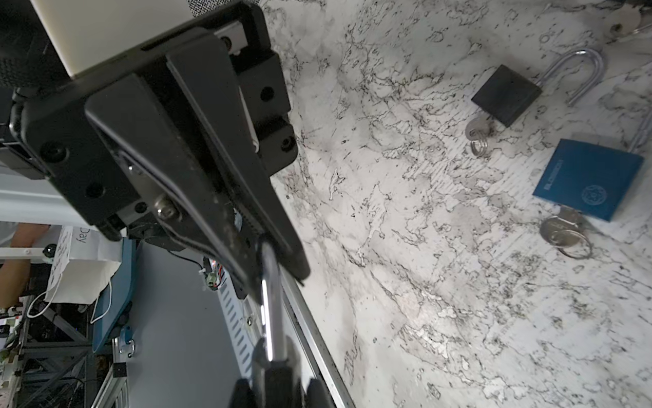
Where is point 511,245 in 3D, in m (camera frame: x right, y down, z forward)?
(0.117, 0.025, 0.238)

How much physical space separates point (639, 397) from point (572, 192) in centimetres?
9.8

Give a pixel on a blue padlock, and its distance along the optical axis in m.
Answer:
[586, 179], 0.206 m

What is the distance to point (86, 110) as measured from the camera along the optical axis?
0.099 m

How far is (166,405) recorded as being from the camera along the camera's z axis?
20.76 inches

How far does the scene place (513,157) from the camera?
248 mm

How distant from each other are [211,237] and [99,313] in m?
0.931

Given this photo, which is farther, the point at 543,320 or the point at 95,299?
the point at 95,299

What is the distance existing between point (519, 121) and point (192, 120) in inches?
8.88

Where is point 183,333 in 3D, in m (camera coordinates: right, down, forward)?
(-0.233, 0.195, 0.531)

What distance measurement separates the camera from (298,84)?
0.436 metres

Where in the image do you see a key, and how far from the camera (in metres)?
[564, 232], 0.216 metres

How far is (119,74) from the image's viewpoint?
4.07 inches

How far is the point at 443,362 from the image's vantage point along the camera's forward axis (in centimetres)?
25.3

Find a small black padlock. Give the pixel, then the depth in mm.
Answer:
(506, 94), 247 mm

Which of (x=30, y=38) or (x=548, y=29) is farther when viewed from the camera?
(x=548, y=29)

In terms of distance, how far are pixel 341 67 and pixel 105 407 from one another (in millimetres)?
805

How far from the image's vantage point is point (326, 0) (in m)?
0.427

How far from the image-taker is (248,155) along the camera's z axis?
96mm

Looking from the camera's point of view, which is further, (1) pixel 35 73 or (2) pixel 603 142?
(2) pixel 603 142
